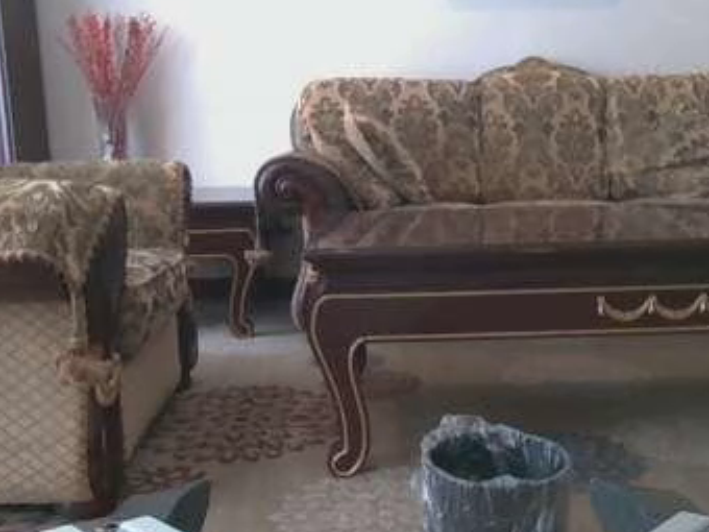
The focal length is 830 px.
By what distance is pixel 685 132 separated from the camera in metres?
3.246

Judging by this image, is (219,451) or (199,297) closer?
(219,451)

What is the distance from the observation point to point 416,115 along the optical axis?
3.372m

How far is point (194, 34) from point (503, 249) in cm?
240.5

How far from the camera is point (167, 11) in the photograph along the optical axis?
3.612 metres

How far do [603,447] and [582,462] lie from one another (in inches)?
4.37

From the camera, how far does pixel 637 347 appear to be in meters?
2.746

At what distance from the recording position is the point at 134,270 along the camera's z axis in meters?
1.851

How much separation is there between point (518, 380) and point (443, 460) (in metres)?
1.189

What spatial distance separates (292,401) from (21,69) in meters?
2.008

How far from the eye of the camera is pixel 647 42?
3637 mm

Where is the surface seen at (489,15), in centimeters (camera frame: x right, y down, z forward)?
(58.4, -108.5, 362.2)

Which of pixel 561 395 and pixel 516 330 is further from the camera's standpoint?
pixel 561 395

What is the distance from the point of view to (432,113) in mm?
3375

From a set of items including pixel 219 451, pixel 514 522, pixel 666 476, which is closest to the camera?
pixel 514 522

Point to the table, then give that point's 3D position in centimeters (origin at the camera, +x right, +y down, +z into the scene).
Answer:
(670,272), at (65.6, 1.4, 170.3)

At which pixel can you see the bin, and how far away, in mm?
[491, 499], 1108 mm

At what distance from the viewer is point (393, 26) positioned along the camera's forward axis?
142.84 inches

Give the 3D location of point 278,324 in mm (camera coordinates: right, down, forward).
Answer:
(-299, 232, 3235)
